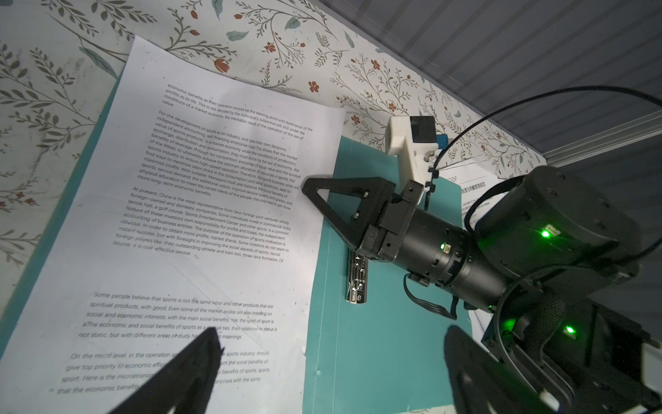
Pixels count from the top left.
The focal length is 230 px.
end effector advance needed to reach the small metal clip at [356, 279]: 15 centimeters
sideways offset of the small metal clip at [356, 279] from fingertips: 3 centimeters right
